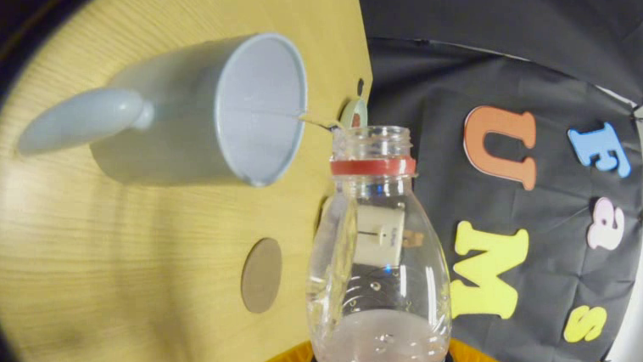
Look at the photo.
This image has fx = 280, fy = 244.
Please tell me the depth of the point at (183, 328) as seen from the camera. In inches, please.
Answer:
8.8 in
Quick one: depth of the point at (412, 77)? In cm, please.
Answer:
96.9 cm
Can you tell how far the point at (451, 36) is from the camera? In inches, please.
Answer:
34.6 in
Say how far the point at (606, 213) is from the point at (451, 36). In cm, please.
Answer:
107.0 cm
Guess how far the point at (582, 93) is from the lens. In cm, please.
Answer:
81.4 cm
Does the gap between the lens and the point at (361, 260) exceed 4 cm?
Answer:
yes
